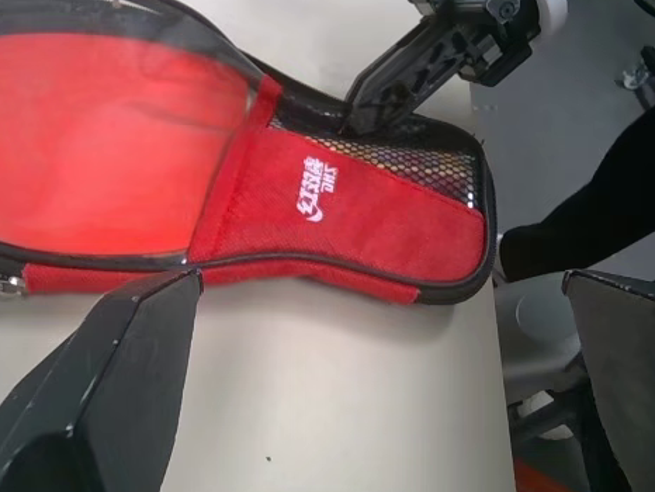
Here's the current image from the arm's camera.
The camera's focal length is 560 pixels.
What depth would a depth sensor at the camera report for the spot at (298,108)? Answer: ~11 inches
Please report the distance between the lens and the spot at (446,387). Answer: ~9 inches
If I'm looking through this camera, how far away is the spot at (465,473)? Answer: ~8 inches
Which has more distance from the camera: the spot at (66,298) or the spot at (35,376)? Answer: the spot at (66,298)
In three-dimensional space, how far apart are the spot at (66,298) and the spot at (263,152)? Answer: ~4 inches
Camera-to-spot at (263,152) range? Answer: ~10 inches
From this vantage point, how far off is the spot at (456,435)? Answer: ~8 inches
